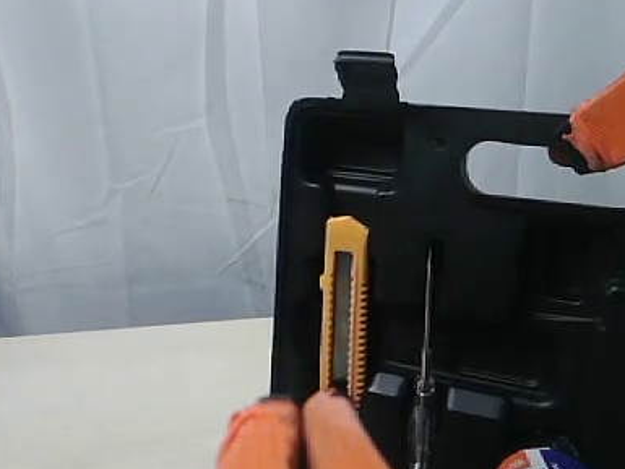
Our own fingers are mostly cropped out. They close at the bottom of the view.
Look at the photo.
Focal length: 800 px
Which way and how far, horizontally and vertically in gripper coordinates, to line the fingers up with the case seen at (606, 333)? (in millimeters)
116mm right, 65mm down
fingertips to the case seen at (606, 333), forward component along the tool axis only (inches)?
approx. 6.7in
